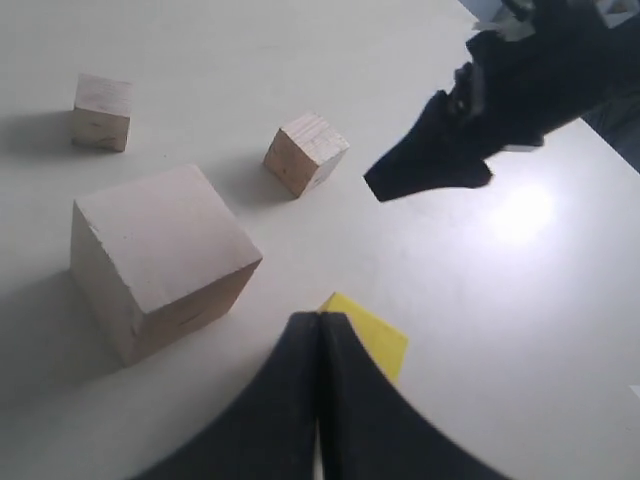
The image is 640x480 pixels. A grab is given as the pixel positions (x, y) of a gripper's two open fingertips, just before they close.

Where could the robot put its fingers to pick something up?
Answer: [[58, 114], [141, 130]]

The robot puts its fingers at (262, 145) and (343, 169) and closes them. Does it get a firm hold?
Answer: Yes

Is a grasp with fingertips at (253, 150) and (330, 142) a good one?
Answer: Yes

